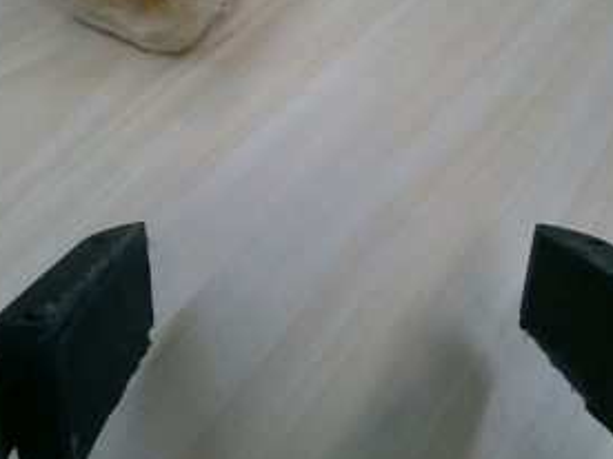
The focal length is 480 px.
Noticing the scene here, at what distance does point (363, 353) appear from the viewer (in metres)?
0.11

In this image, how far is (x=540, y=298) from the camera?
91 millimetres

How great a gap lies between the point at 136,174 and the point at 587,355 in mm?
112

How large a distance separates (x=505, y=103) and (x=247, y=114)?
0.262 ft

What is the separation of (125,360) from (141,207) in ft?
0.18

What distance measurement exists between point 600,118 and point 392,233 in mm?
81

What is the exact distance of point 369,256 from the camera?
0.407 ft

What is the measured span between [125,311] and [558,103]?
14.1 cm

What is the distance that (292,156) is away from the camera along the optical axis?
0.14m

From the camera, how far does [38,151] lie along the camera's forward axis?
0.437 ft

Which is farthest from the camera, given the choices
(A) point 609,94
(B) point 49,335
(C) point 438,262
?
(A) point 609,94

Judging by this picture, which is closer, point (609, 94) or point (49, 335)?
point (49, 335)

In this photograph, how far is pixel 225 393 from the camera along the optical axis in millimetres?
107

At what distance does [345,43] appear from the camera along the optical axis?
0.521ft

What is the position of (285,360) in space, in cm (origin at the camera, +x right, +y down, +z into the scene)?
(-0.5, 3.0, 11.1)

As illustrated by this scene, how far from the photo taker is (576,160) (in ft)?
0.47

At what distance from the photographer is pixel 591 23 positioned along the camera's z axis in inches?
6.71

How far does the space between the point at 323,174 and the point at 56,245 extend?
0.07 meters

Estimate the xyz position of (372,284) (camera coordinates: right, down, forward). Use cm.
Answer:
(1.6, 1.4, 12.1)

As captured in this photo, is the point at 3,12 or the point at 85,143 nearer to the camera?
the point at 85,143

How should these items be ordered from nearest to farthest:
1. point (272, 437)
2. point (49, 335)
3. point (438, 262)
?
point (49, 335)
point (272, 437)
point (438, 262)

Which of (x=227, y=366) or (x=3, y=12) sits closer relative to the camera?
(x=227, y=366)

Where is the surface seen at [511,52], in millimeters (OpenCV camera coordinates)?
(69, -60, 161)
